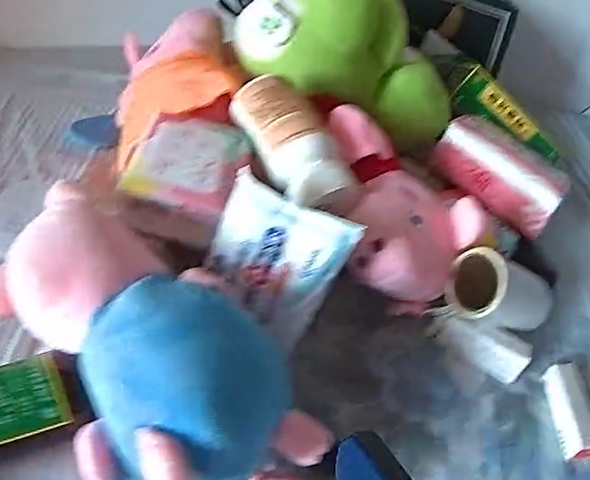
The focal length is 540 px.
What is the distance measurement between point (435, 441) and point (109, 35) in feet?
1.884

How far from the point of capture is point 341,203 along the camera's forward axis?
331mm

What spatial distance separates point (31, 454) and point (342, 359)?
0.663 ft

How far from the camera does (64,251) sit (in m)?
0.245

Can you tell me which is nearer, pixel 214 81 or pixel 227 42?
pixel 214 81

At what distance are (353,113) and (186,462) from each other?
261mm

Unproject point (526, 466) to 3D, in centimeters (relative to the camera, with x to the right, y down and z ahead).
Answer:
(16.7, 14.3, 31.8)

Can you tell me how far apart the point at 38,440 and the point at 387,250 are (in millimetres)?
217

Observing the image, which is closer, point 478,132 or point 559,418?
point 559,418

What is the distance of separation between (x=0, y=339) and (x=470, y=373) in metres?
0.321

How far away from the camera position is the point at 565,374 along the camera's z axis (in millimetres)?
362

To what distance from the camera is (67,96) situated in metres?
0.514

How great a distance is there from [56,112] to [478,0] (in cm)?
44.7

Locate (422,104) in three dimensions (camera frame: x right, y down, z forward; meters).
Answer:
(0.114, -0.115, 0.444)

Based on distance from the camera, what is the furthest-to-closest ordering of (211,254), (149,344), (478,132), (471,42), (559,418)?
(471,42) → (478,132) → (559,418) → (211,254) → (149,344)

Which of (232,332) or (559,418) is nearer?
(232,332)

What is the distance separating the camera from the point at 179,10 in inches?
23.91

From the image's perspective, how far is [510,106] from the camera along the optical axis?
0.515 m

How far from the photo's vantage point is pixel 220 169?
0.320m

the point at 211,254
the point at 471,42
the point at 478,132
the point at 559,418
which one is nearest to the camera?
the point at 211,254

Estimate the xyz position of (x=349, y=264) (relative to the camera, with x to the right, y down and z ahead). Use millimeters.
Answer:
(34, 14, 324)

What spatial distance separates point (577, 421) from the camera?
334 millimetres

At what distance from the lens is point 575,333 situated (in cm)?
42.1
